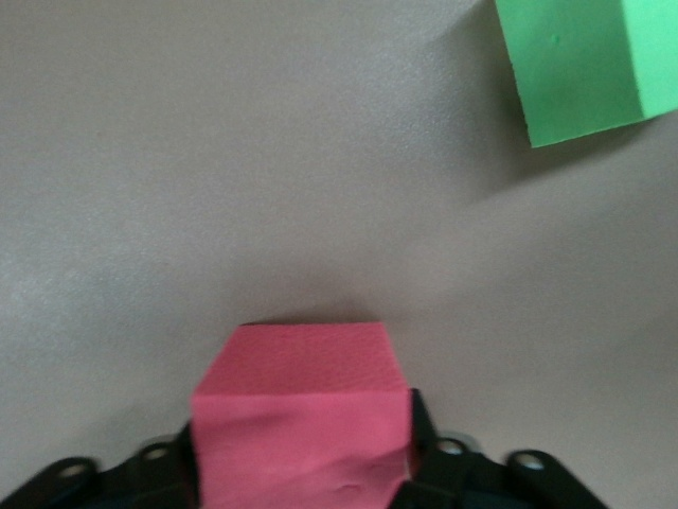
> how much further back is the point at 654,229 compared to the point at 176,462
About 59 millimeters
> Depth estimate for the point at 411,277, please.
About 166 millimeters
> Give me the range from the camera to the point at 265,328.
About 162 millimeters
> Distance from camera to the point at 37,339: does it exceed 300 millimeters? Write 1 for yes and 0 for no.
0
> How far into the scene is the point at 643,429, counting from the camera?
About 179 millimeters
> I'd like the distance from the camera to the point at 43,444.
About 171 millimeters
